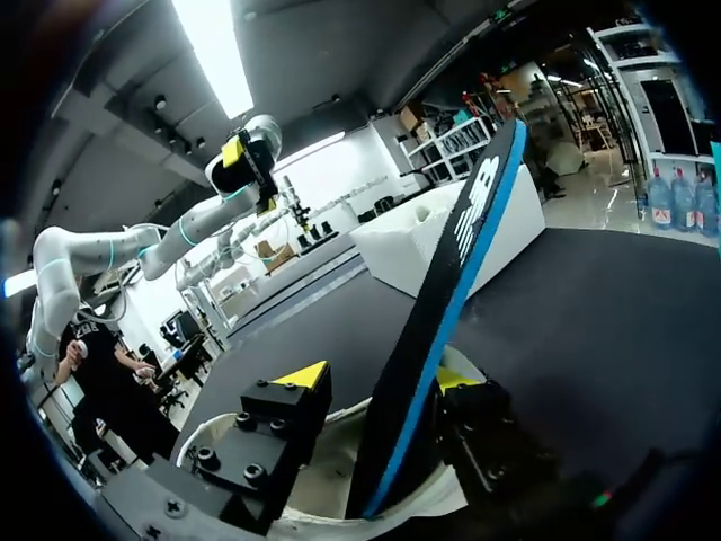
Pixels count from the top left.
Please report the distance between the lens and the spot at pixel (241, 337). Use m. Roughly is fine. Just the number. 1.03
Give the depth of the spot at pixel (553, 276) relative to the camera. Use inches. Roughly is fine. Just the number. 11
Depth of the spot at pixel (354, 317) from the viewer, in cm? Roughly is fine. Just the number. 50
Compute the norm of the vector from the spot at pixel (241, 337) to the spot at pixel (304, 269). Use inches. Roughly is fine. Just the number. 26
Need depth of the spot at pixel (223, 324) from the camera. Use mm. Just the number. 1719
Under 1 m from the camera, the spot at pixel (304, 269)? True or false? False
